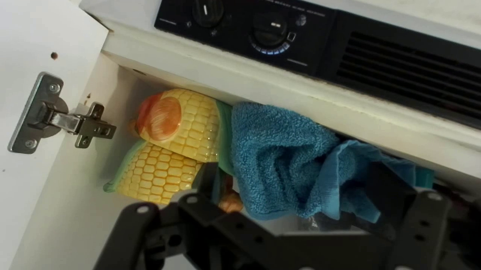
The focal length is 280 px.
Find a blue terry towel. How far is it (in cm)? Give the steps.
Location: (294, 166)
Edge pixels: (232, 160), (415, 165)
Apparent size = √((415 − 232)² + (165 − 160)²) = 183 px
Real size ≈ 15.9 cm
Depth = focal length × real size / apparent size = 280 × 15.9 / 183 = 24.3 cm
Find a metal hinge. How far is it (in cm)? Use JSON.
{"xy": [46, 118], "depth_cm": 22.7}
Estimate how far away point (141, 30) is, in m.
0.23
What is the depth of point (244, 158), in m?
0.24
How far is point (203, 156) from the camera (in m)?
0.27
